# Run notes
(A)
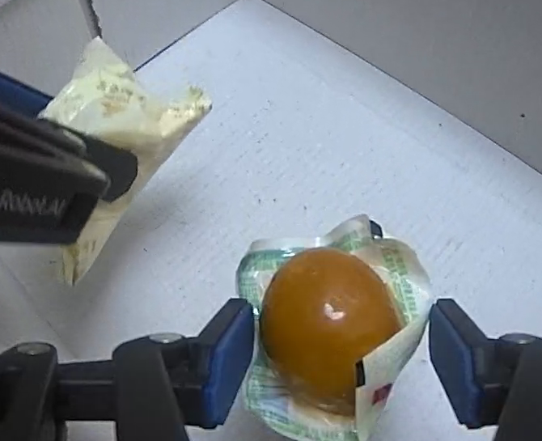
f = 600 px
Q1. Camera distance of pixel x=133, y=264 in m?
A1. 0.252 m

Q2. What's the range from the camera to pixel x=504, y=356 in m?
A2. 0.097 m

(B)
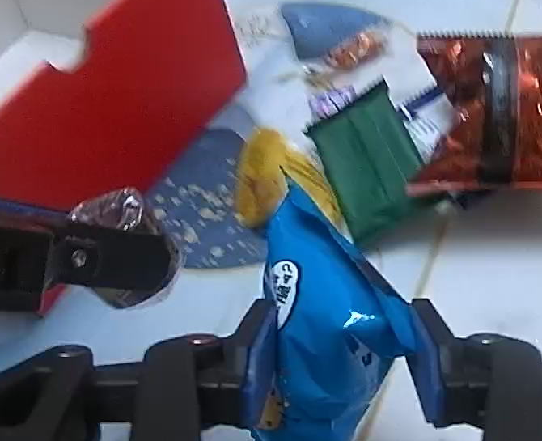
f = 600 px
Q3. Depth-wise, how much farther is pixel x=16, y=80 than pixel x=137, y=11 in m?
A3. 0.174 m

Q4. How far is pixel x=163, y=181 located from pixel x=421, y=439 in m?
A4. 0.208 m

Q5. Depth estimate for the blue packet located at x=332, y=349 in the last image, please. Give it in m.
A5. 0.127 m

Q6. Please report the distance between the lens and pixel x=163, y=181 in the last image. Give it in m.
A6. 0.351 m

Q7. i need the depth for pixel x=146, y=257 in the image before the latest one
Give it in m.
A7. 0.253 m

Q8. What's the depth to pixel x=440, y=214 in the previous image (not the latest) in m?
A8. 0.250 m

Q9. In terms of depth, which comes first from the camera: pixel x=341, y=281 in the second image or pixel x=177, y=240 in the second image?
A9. pixel x=341, y=281 in the second image

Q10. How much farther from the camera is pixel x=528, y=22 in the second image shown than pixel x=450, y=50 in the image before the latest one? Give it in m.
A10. 0.116 m

